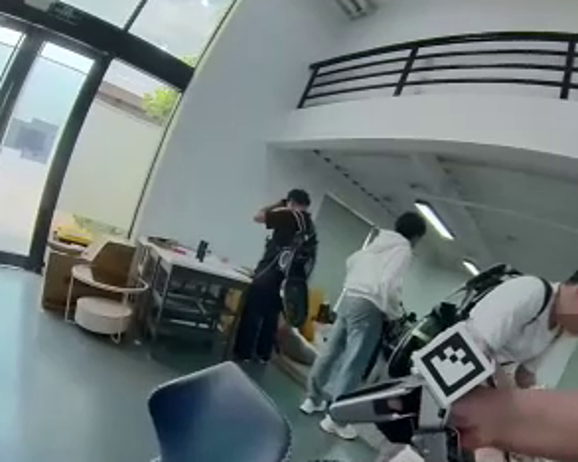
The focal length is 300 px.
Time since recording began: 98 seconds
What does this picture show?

A tilted view of a bright indoor room where several people are standing or bending over, with a blue chair and a black-and-white square marker in the foreground.

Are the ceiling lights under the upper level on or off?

They are on.

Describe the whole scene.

The room has white walls, a smooth bluish-green floor, tall glass panels on the left and an upper level with a black railing. A person in dark clothes stands near a table by the wall, another in a white top and jeans stands nearby, and someone in white with a backpack leans over on the right. A blue chair is at the bottom, and a hand or arm and a black-and-white marker are at the lower right.

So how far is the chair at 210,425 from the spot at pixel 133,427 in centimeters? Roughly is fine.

113 cm.

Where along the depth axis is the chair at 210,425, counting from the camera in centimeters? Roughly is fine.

52 cm.

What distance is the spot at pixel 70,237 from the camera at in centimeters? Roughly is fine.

286 cm.

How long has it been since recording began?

98 seconds

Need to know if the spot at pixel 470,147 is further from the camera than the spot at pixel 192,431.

Yep.

